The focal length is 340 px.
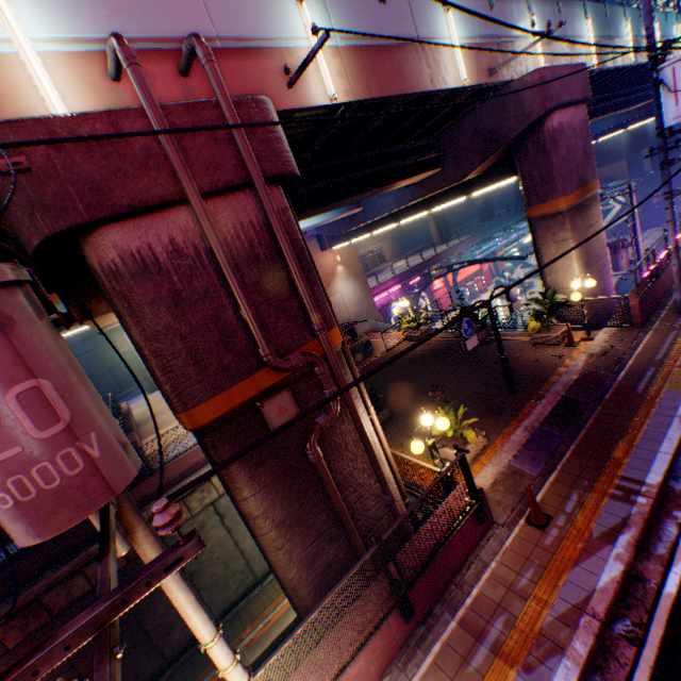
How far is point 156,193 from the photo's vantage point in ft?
15.9

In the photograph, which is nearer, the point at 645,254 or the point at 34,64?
the point at 34,64

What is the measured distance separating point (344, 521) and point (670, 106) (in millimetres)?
13692

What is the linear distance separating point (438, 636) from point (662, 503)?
4.97 meters

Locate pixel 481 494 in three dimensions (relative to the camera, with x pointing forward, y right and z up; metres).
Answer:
(6.98, 2.89, -3.15)

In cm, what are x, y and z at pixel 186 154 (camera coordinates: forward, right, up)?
(504, -228, 275)

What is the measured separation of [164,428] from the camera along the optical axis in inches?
831

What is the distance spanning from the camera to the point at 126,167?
15.2ft

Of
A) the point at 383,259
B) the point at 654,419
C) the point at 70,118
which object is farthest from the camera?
the point at 383,259

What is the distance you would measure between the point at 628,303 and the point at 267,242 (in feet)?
41.9

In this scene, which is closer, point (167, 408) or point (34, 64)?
point (34, 64)

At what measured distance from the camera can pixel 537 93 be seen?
36.3ft

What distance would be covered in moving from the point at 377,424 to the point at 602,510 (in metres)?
4.68

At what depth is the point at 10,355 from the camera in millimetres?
1962

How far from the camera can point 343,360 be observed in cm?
692

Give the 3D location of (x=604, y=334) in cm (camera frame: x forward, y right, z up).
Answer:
(1206, 937, 21)

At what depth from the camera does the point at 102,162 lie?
448cm

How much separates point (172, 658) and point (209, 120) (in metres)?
18.5

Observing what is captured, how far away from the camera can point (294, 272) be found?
5871mm

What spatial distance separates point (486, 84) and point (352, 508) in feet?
41.9

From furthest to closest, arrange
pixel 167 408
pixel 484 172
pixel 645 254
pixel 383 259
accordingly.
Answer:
pixel 383 259 > pixel 167 408 > pixel 484 172 > pixel 645 254

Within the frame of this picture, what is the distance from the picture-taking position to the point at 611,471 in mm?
7359

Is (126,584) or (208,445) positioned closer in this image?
(126,584)
